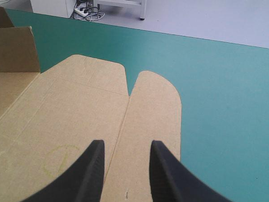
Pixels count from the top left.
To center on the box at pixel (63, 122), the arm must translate left.
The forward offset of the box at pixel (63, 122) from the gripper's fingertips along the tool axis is 18 centimetres.
